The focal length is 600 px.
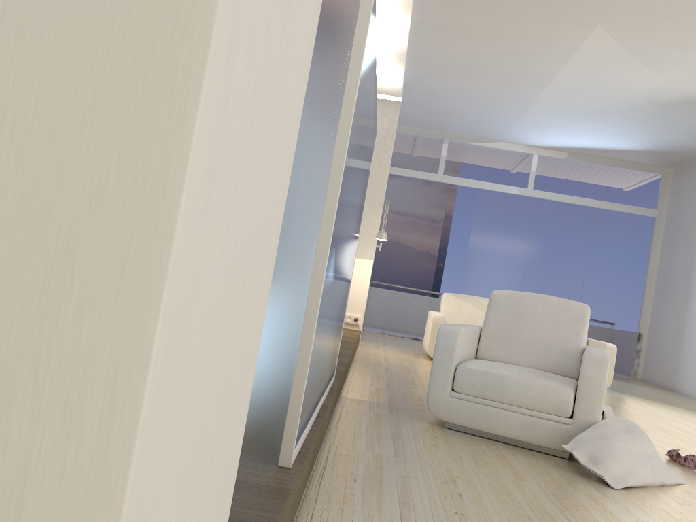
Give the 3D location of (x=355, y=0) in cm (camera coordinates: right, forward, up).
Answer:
(2, 174, 75)

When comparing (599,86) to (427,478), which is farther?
(599,86)

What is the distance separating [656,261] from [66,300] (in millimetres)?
11084

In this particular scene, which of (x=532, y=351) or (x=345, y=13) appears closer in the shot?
(x=345, y=13)

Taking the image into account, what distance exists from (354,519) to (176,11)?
5.66ft

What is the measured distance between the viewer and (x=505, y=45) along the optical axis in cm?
660

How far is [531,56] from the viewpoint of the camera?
22.1 ft

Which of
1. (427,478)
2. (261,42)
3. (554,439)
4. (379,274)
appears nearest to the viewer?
(261,42)

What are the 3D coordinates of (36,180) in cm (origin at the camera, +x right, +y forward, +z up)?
(-19, 37, 5)

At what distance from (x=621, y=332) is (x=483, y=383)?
25.6 feet

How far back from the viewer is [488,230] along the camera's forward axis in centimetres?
1028

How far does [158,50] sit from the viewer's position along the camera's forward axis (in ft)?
1.22

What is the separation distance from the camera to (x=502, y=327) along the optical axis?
3.87 m

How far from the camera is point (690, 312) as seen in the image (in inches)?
345

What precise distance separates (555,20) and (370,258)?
3.45 m

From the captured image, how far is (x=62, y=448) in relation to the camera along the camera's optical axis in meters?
0.36

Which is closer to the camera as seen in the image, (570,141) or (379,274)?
(570,141)

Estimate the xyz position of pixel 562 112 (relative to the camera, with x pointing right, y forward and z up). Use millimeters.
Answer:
(2972, 8353, 2058)

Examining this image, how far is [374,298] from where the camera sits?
37.4 feet

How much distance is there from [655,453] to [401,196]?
13.6 metres

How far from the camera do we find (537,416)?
3190 mm

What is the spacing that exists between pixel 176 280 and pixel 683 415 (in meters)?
6.81

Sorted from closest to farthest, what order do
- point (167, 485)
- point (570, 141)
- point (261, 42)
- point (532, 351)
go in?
point (167, 485)
point (261, 42)
point (532, 351)
point (570, 141)
